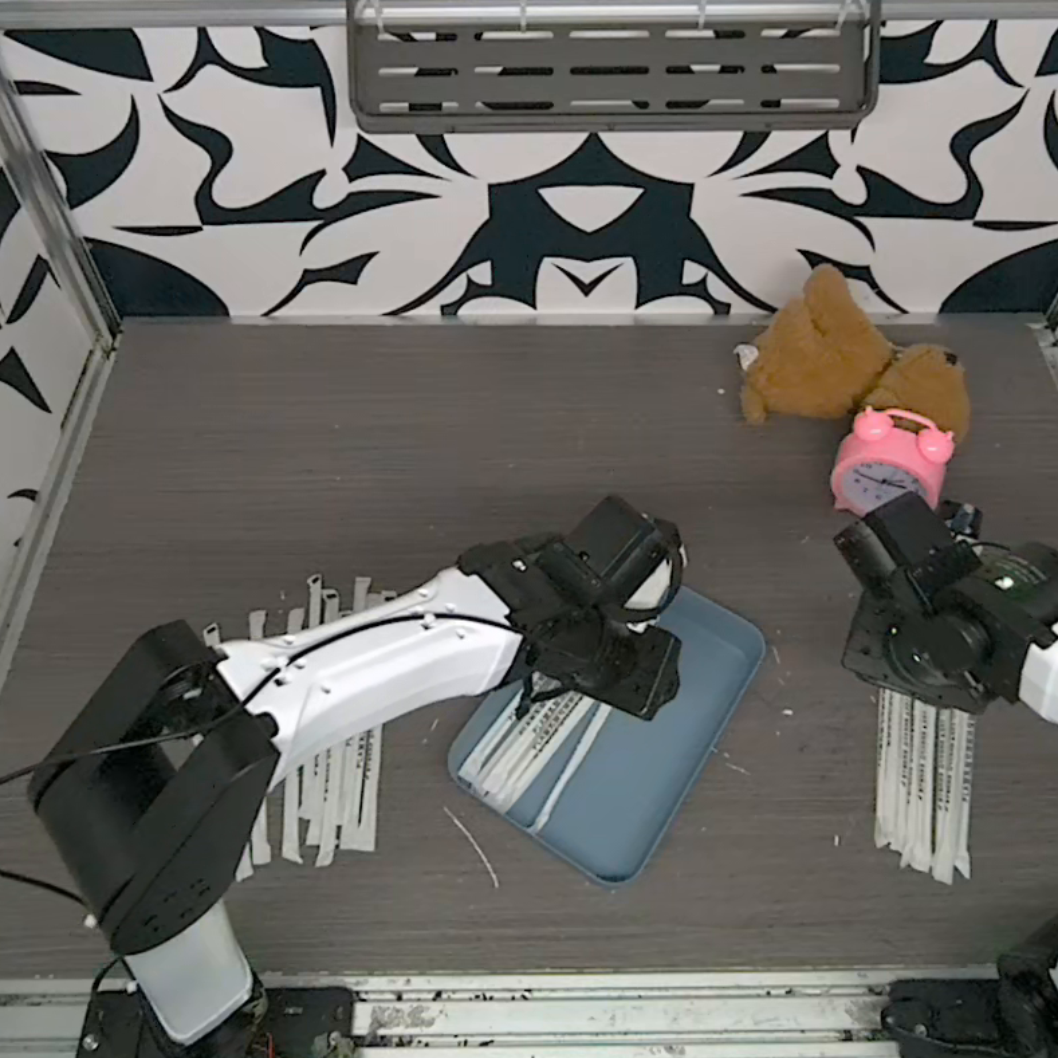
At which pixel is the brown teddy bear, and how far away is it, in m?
(824, 357), 1.076 m
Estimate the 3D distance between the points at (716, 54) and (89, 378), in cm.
82.7
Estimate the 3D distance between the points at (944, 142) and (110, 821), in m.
1.02
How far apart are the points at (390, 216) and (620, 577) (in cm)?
62.8
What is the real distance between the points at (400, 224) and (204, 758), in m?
0.82
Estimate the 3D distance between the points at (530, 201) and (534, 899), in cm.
71.5
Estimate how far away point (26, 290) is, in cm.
110.9
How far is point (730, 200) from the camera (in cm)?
114.7
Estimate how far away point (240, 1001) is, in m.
0.64
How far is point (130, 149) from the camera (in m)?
1.09
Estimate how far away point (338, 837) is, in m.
0.85
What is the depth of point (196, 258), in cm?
119.3
